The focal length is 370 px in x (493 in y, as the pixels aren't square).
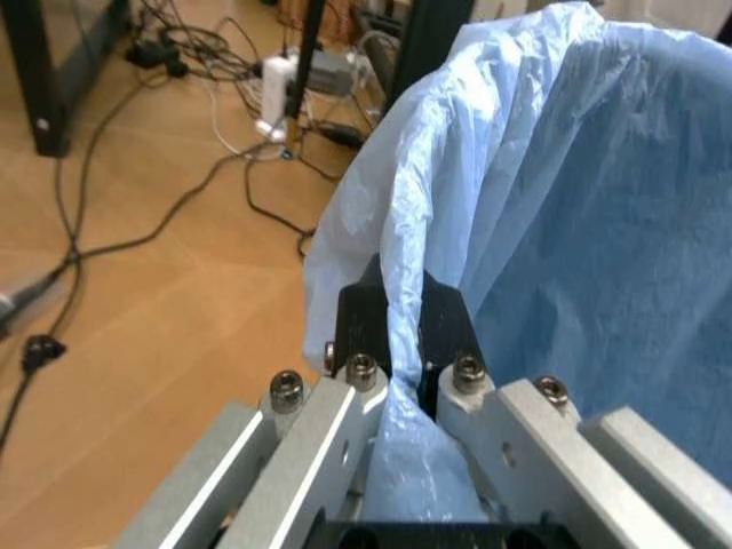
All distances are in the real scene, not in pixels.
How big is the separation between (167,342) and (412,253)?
63.2 centimetres

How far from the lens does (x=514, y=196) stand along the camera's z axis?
0.180m

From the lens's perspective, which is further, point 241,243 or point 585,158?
point 241,243

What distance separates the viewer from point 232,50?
148.3cm

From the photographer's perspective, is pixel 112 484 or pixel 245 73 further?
pixel 245 73

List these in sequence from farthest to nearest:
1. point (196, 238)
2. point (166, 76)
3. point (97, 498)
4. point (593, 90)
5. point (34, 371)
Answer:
1. point (166, 76)
2. point (196, 238)
3. point (34, 371)
4. point (97, 498)
5. point (593, 90)

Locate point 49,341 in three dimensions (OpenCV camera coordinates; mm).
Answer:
(-491, 74, 570)

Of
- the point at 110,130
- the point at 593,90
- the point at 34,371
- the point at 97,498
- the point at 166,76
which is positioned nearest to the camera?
the point at 593,90

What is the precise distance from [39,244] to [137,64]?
28.35 inches

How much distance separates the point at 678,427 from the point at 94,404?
0.656 meters

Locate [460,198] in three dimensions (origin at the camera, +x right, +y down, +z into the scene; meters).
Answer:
(0.035, -0.022, 0.139)

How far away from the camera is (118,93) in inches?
42.13

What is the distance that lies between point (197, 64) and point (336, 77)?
50.4 centimetres

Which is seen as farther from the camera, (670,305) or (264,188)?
(264,188)

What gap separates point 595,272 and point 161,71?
139.4 centimetres

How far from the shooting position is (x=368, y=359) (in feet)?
0.308

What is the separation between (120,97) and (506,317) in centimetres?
122.3

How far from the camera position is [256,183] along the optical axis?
0.967 m

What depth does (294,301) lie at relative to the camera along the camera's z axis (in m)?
0.751

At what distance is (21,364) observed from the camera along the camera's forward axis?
1.779 ft

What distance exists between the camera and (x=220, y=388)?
0.597m

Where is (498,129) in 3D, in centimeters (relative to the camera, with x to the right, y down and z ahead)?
(5.4, -4.5, 15.0)

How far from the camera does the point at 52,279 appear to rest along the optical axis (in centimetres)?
63.0
